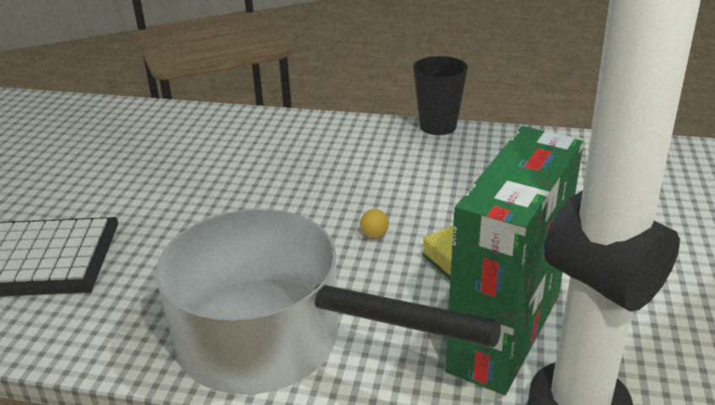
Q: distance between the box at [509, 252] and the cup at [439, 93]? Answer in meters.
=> About 0.492 m.
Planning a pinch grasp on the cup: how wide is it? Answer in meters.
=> About 0.065 m.
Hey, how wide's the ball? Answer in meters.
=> About 0.033 m.
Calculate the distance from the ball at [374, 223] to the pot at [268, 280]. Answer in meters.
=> About 0.141 m.
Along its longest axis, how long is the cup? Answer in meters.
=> About 0.117 m.
